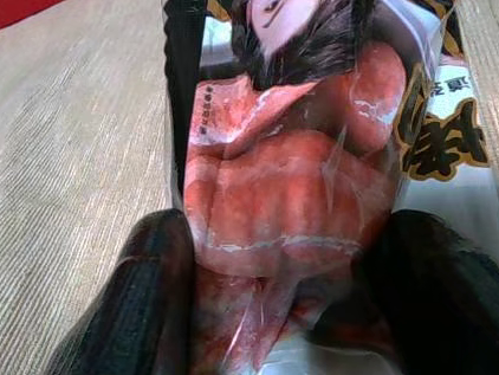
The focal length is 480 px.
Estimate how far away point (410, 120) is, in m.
0.096
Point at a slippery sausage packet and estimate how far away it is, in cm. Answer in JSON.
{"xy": [325, 116], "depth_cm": 8.7}
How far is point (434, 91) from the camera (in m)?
0.115
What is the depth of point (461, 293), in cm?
7.0
